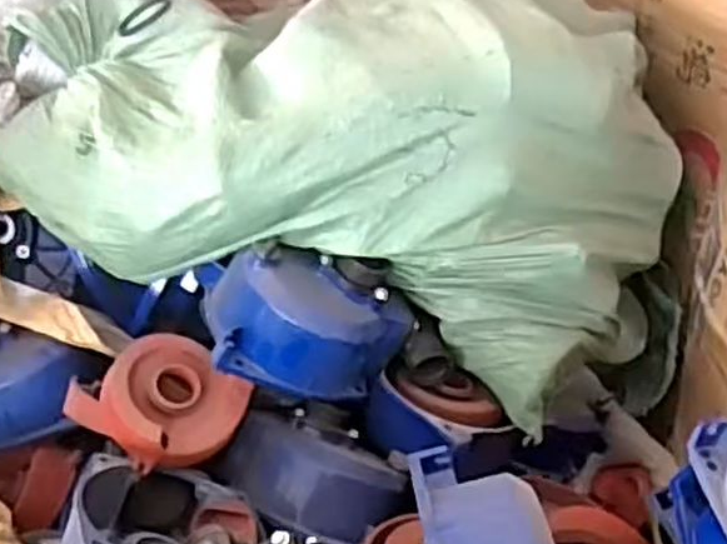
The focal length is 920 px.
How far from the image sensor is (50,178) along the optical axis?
42.94 inches

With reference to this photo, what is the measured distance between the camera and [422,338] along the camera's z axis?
44.31 inches

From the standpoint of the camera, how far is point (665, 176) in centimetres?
113.9

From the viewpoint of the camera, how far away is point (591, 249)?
41.22 inches

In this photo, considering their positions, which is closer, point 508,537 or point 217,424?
point 508,537

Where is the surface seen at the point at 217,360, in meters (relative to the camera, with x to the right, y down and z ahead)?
(-0.157, 0.096, 0.991)

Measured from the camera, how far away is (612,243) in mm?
1065

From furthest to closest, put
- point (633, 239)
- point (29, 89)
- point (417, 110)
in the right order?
1. point (29, 89)
2. point (633, 239)
3. point (417, 110)

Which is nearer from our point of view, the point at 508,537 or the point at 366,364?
the point at 508,537

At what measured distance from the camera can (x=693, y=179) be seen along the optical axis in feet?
4.177

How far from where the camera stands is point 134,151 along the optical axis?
3.386ft

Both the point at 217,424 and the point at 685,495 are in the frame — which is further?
the point at 217,424

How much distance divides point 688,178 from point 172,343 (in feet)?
2.423

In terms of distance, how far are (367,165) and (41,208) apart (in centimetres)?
39.4

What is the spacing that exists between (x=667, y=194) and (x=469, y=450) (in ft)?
1.331

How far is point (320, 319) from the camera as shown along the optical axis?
1.015 m

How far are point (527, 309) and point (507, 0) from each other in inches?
13.63

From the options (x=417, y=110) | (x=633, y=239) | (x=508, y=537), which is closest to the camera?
(x=508, y=537)

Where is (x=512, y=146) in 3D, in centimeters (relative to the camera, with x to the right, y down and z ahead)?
(15.9, -13.1, 99.1)

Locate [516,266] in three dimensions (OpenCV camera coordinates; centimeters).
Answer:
(17.2, -0.5, 103.5)

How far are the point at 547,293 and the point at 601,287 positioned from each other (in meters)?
0.075

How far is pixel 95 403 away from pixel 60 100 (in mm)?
370

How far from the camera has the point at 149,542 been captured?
945 mm
